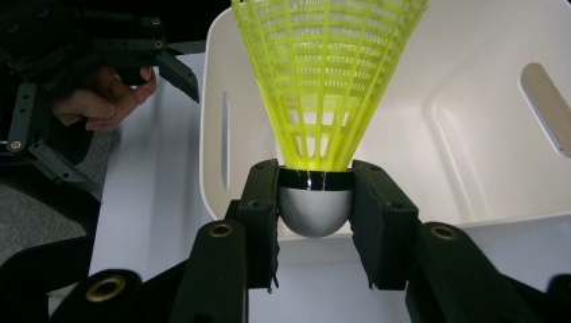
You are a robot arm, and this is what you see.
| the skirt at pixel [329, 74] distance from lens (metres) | 0.082 |
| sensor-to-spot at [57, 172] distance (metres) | 0.176 |
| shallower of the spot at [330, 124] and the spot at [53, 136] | spot at [330, 124] |
